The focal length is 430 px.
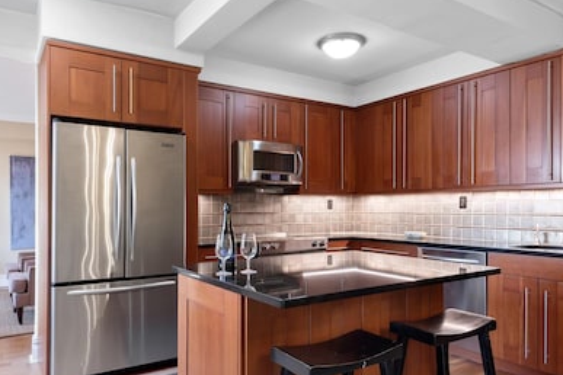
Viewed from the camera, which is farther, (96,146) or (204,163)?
(204,163)

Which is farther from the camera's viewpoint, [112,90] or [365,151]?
[365,151]

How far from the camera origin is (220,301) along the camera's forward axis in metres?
1.77

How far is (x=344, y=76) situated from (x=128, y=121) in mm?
2570

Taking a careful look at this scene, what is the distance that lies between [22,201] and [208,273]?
6327 mm

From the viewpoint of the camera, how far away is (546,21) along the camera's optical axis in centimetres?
311

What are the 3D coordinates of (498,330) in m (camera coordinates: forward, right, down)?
(3.23, 1.60, 1.07)

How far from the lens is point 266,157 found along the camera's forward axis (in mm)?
4259

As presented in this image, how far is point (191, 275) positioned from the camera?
1.88 metres

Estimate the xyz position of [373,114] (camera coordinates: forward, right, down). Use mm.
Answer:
(4984, 1026, -820)

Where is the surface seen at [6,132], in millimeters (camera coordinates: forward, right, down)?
(6686, -4336, -850)

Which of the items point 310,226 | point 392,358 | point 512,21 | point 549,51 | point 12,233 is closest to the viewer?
point 392,358

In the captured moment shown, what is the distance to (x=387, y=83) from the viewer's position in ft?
15.9

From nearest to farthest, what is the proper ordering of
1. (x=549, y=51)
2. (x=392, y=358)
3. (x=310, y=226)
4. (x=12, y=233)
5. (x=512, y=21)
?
(x=392, y=358) < (x=512, y=21) < (x=549, y=51) < (x=310, y=226) < (x=12, y=233)

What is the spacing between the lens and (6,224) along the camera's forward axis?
679 centimetres

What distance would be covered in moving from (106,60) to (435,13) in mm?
2223

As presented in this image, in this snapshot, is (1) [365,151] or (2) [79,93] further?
(1) [365,151]

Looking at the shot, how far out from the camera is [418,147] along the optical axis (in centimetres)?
446

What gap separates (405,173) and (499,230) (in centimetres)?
104

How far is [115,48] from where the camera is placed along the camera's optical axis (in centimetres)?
313

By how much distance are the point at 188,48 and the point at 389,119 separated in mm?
2370

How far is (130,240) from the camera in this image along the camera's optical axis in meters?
3.11

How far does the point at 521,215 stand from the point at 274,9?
271 cm
